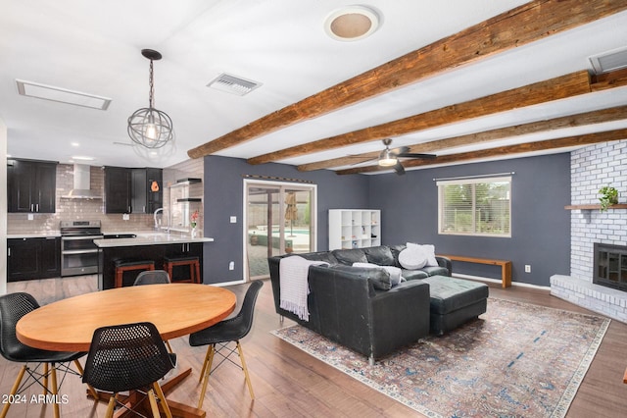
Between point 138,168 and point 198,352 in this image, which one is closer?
point 198,352

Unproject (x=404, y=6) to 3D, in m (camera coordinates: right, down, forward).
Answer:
(0.51, -1.13, 1.74)

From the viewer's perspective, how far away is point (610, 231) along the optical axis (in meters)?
4.67

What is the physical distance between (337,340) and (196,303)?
1.60 metres

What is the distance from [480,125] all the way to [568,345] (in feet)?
8.96

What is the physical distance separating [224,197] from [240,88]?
3487 mm

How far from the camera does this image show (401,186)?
7.98 m

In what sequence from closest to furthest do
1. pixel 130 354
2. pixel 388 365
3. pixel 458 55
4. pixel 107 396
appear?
pixel 130 354, pixel 458 55, pixel 107 396, pixel 388 365

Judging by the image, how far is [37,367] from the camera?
273cm

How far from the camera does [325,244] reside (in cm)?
778

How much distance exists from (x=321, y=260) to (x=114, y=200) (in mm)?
5909

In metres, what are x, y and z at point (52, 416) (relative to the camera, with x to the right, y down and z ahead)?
(-1.81, 1.44, 2.17)

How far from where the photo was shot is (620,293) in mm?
4250

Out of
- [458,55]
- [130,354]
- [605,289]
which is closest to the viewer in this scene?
[130,354]

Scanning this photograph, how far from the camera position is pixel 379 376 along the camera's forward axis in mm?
2707

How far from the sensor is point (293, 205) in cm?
724

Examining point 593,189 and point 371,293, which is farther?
point 593,189

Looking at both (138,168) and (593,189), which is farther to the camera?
(138,168)

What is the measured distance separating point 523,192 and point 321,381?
214 inches

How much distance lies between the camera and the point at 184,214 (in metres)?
6.55

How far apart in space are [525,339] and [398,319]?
164 centimetres

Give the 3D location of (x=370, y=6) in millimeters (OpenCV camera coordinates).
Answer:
(323, -1139, 1759)

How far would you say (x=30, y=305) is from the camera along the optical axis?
91.4 inches
